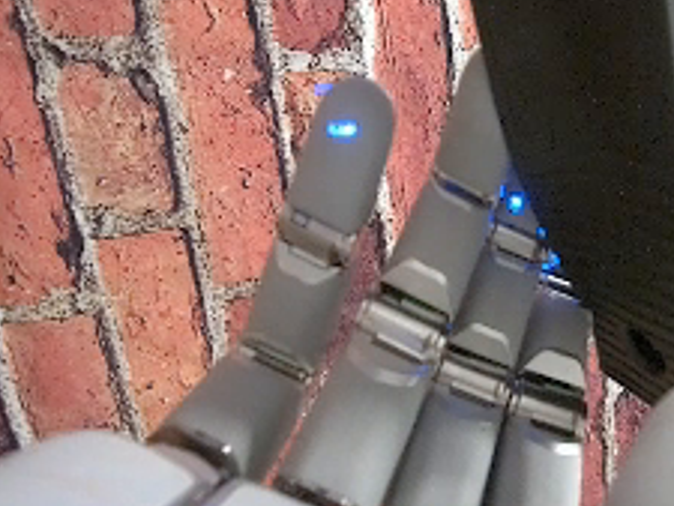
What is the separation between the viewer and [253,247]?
0.52m

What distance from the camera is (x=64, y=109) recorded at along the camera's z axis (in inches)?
19.23

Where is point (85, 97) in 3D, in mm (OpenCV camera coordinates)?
(-151, -86, 489)

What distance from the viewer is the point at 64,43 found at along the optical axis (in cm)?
48.3

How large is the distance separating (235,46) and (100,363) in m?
0.23

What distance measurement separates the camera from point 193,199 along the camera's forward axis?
50.8 cm

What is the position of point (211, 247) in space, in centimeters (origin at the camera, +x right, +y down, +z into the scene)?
(-8.3, 0.0, 51.4)

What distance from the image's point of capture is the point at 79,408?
0.52m

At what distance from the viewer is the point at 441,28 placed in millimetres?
515

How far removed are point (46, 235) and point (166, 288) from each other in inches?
3.03

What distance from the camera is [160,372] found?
1.719ft

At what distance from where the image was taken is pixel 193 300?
20.42 inches

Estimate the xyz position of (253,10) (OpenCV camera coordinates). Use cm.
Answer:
(-4.8, -14.4, 49.5)

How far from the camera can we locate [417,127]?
52.5 centimetres
